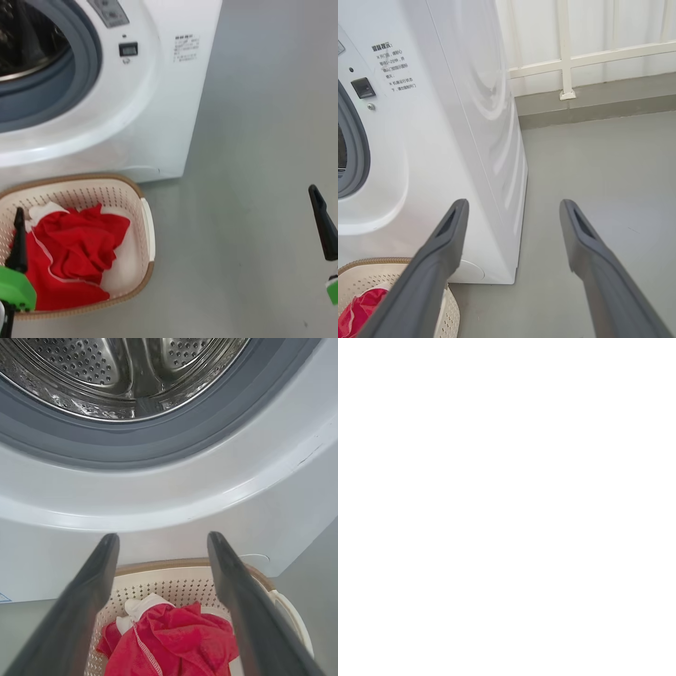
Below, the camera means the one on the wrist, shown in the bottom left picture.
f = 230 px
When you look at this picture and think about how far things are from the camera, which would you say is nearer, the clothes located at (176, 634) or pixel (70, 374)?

The clothes located at (176, 634)

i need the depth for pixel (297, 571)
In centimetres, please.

53.3 centimetres

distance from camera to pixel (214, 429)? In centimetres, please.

22.3 centimetres

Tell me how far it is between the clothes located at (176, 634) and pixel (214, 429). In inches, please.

10.5 inches

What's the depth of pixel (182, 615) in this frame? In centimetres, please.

33.2 centimetres

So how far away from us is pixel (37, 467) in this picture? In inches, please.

8.9 inches

